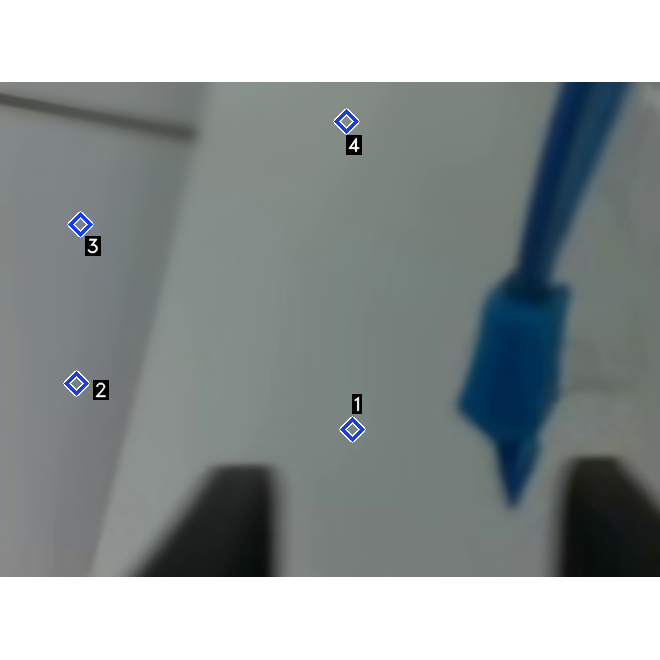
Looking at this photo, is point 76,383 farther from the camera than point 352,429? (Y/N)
Y
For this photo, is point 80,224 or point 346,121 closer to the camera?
point 346,121
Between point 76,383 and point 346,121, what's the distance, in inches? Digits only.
7.2
